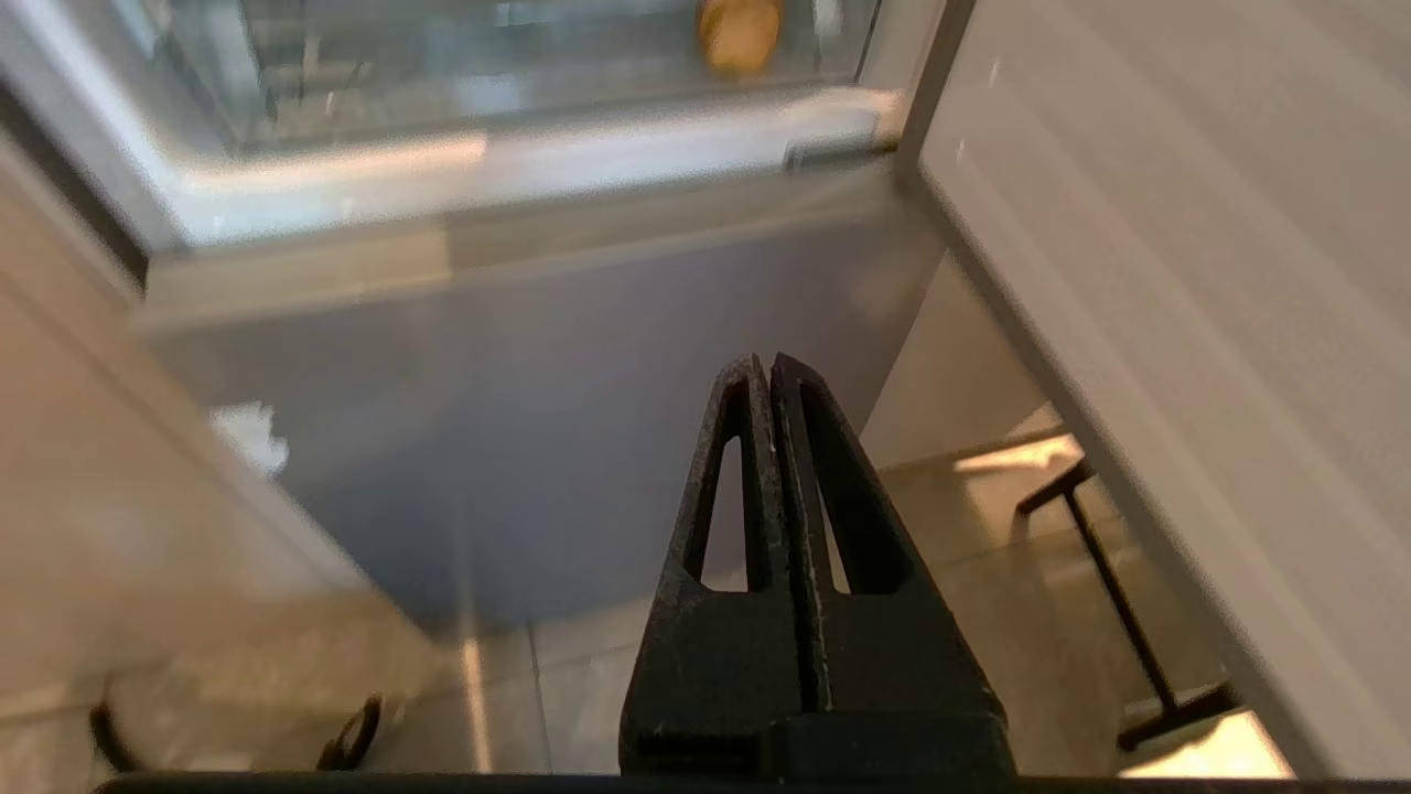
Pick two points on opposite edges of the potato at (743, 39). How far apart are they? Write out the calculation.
Physical size ~ 5.9 cm
Edge pixels: (699, 39), (777, 39)
Size in pixels = 777 - 699 = 78 px
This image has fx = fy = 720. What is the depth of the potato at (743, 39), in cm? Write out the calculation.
Distance = focal length * physical size / size in pixels = 720 * 5.9 / 78 = 54.5 cm
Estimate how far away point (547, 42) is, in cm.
48.3
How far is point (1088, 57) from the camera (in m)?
0.362
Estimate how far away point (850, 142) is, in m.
0.584
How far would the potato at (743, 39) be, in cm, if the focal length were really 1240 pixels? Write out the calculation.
Distance = focal length * physical size / size in pixels = 1240 * 5.9 / 78 = 93.8 cm
